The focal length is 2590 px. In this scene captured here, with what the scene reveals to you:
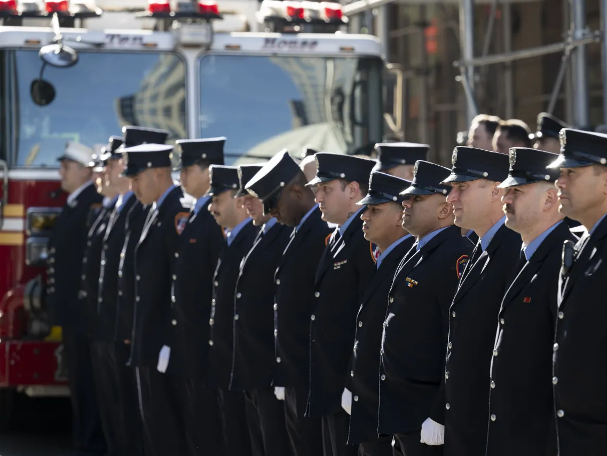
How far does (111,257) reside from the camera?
1605 centimetres

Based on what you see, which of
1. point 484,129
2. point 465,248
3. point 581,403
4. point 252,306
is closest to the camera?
point 581,403

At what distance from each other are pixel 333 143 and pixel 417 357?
8.72m

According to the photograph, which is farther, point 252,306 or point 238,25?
point 238,25

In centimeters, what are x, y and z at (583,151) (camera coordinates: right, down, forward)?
(84, -23, 775)

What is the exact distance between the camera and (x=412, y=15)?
1452 inches

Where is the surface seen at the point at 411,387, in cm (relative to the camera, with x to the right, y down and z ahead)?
(40, 59, 948)

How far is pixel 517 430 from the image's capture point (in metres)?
8.16

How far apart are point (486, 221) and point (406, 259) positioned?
2.90ft

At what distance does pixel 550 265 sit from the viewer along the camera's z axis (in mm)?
8114

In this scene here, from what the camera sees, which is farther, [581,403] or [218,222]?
[218,222]

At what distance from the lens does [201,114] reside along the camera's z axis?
17925mm

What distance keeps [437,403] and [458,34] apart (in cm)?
2553

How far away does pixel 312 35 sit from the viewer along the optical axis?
18484 mm

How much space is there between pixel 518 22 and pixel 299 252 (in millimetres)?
21035

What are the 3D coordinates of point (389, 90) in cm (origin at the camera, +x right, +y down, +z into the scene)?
(62, -99, 1856)

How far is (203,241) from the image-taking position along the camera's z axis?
46.4 ft

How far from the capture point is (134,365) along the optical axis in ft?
48.0

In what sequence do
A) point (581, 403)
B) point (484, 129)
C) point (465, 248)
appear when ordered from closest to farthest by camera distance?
point (581, 403), point (465, 248), point (484, 129)

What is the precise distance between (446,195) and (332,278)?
125cm

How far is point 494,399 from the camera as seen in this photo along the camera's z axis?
823 cm

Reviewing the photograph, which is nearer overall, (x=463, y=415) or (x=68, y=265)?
(x=463, y=415)

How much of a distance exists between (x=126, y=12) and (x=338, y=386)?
28.0ft
